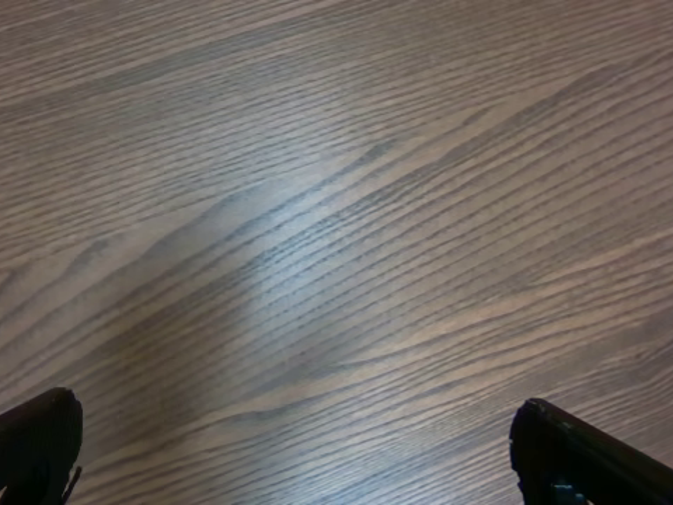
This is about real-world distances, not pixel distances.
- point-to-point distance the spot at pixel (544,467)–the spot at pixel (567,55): 318 mm
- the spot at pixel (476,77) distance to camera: 310 mm
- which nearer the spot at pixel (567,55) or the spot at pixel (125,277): the spot at pixel (125,277)
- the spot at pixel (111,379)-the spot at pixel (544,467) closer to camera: the spot at pixel (544,467)
